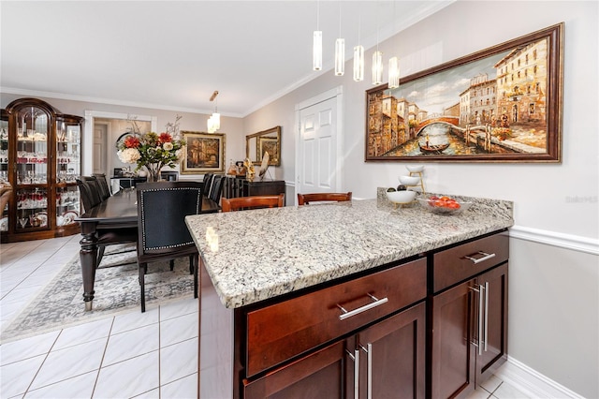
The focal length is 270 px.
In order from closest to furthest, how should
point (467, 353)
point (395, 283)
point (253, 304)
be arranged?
1. point (253, 304)
2. point (395, 283)
3. point (467, 353)

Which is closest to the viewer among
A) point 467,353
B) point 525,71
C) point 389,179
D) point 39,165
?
point 467,353

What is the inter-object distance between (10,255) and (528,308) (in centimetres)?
538

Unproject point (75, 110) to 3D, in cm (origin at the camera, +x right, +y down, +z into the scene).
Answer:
(-391, -154, 468)

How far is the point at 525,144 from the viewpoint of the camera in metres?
1.46

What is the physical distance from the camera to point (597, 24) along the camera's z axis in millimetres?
1229

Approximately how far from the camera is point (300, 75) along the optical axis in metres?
3.49

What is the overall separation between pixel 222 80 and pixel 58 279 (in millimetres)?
3009

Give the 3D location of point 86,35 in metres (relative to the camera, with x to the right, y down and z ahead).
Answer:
(-1.98, -1.53, 2.49)

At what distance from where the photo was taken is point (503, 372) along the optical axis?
1.56 meters

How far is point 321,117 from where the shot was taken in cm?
324

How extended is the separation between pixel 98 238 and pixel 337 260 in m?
2.40

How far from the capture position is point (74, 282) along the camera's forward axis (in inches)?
105

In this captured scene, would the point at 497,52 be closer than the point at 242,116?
Yes

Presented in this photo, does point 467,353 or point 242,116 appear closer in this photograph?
point 467,353

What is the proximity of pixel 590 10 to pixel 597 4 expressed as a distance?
29 mm

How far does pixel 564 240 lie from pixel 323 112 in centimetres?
247

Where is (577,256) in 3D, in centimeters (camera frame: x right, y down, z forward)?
(136, 28, 131)

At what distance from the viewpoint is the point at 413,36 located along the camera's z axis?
82.0 inches

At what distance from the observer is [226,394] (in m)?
0.73

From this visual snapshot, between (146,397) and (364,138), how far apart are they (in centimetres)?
245

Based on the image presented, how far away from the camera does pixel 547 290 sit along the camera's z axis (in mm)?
1420

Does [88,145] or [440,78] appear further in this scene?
[88,145]
